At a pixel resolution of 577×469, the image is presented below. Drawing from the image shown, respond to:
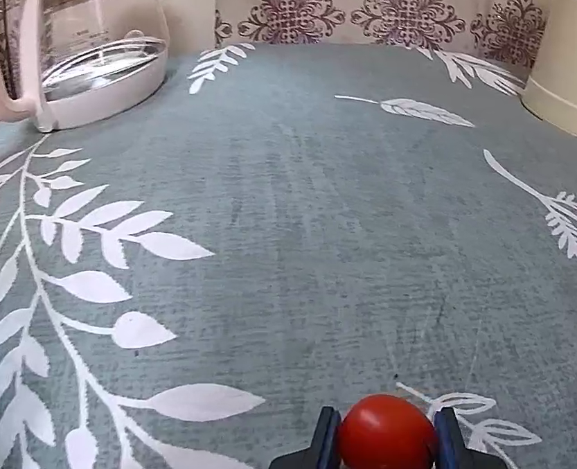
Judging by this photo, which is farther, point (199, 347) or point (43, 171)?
point (43, 171)

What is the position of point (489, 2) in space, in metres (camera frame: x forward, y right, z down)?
(0.491, 0.253, -0.343)

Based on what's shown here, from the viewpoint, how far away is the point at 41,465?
11.9cm

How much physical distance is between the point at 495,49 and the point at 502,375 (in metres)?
0.552

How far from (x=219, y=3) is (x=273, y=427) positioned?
1.627 feet

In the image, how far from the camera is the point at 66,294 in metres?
0.184

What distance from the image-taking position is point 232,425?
0.132 metres

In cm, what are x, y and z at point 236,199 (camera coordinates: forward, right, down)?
(23.0, -2.8, -1.9)

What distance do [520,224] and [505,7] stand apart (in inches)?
18.65

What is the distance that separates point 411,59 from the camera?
43.9 cm

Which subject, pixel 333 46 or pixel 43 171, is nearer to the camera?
pixel 43 171

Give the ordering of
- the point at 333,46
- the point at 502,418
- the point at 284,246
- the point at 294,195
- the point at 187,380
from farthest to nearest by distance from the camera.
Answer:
the point at 333,46 → the point at 294,195 → the point at 284,246 → the point at 187,380 → the point at 502,418

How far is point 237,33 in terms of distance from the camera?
1.606 ft

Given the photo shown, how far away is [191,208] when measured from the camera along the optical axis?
0.744ft

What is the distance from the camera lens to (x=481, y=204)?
225 millimetres

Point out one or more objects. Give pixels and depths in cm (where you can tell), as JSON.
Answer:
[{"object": "red tomato", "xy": [387, 440], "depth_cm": 9.6}, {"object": "glass kettle", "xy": [95, 21]}, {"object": "bench", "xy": [320, 222], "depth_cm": 21.4}]

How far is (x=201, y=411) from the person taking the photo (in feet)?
0.448

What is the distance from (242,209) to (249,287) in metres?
0.056
